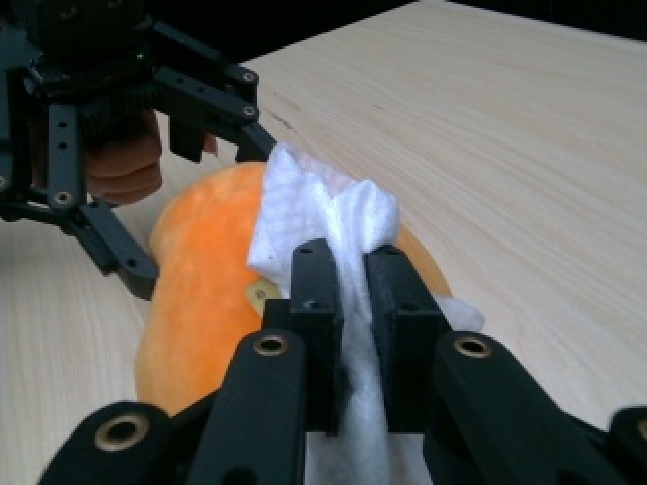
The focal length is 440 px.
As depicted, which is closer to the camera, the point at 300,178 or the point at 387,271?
the point at 387,271

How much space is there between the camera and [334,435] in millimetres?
79

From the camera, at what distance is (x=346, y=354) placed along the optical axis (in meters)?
0.085

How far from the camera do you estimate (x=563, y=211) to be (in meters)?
0.281

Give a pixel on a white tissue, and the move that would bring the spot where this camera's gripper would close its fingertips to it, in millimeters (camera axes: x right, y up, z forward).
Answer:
(318,207), offset (-4, 16, 2)

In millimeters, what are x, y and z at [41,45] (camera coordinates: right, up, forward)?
(-115, 80, 172)

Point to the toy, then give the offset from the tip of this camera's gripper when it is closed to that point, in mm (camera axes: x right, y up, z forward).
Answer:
[197, 294], offset (-35, -7, -3)

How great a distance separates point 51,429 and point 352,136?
0.298 metres

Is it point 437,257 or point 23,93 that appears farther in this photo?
point 437,257

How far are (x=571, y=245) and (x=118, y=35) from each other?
261 millimetres

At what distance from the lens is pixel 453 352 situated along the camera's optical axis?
0.067 metres

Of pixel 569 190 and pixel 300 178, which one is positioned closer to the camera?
pixel 300 178

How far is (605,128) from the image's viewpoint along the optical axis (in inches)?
13.45

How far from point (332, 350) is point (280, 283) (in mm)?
37

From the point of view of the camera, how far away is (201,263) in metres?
0.116

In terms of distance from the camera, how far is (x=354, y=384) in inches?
3.21

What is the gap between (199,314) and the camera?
0.105 metres

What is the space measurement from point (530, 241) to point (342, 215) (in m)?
0.195

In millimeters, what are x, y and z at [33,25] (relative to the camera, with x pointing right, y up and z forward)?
(-115, 86, 167)
